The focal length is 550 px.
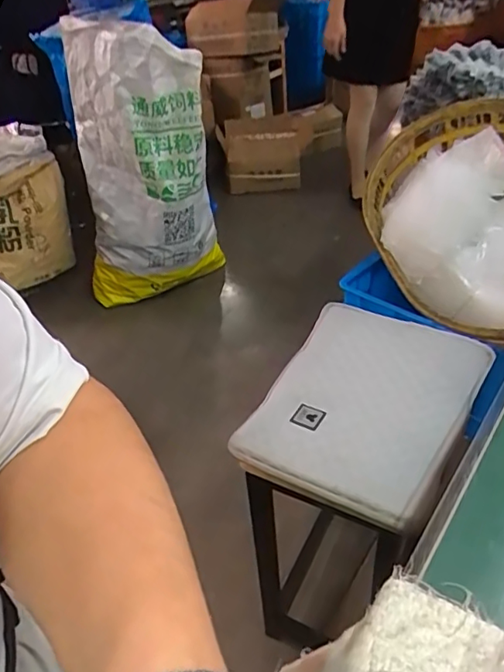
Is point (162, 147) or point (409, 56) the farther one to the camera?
point (409, 56)

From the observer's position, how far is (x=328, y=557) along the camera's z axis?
112.3 centimetres

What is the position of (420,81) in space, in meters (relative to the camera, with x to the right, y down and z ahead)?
(0.684, -1.032, 2.220)

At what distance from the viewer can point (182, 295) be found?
1.904 m

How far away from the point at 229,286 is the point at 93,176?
2.586ft

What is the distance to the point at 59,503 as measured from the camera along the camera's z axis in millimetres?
252

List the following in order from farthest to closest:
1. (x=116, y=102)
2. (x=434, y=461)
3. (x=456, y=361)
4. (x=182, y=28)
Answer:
(x=182, y=28) → (x=116, y=102) → (x=456, y=361) → (x=434, y=461)

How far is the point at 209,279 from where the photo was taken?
6.285 feet

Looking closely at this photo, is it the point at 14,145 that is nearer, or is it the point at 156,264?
the point at 156,264

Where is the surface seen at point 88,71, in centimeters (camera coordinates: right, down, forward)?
(-44.6, -72.3, 149.6)

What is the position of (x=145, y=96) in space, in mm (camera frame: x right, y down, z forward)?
(-281, -635, 1451)

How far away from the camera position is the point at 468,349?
2.650ft

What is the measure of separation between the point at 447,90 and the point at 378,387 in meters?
1.478

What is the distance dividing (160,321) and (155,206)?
0.461 meters

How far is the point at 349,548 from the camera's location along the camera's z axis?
1.091 m

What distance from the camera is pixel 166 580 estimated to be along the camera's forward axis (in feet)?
0.702

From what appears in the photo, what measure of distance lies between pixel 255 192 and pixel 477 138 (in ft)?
4.414

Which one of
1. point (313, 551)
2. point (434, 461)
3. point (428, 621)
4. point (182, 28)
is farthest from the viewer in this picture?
point (182, 28)

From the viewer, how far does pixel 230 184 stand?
8.206 ft

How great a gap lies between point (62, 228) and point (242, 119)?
1046mm

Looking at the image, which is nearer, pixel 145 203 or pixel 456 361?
pixel 456 361

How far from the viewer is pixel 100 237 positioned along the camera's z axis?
5.832ft

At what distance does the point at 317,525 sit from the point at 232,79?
2.146 meters
